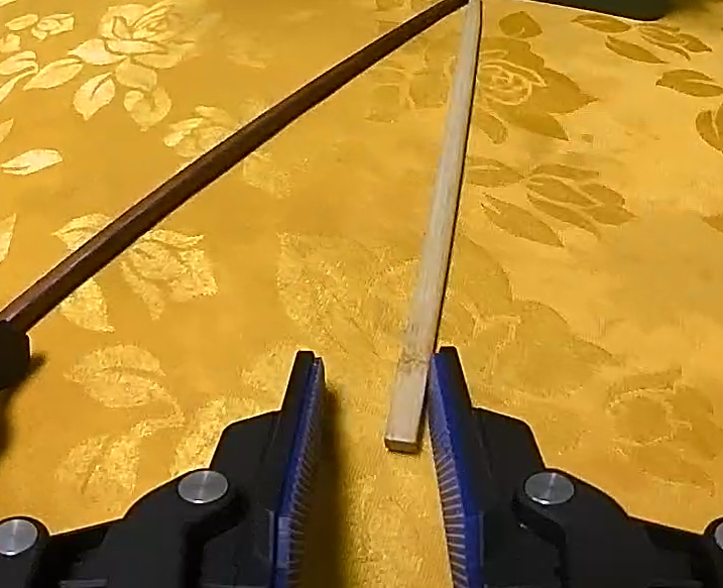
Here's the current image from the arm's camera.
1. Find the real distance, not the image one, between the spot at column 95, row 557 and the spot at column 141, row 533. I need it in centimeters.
0.9 cm
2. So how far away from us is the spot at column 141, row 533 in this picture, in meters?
0.071 m
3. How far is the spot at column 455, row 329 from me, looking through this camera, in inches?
5.6 in
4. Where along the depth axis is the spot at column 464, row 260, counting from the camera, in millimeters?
154 mm
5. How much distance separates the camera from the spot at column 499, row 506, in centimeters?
7.8 cm
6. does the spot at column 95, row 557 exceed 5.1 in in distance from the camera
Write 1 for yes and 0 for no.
0
